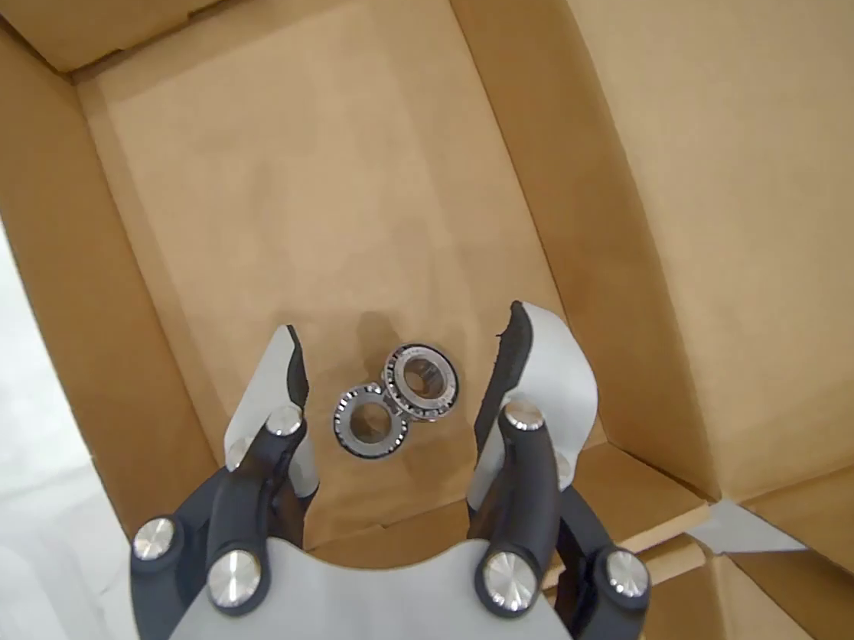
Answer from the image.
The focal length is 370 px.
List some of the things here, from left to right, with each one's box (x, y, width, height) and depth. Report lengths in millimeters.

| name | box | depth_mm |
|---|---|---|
| metal roller bearing | [333, 382, 75, 78] | 180 |
| metal roller bearing | [383, 343, 75, 78] | 180 |

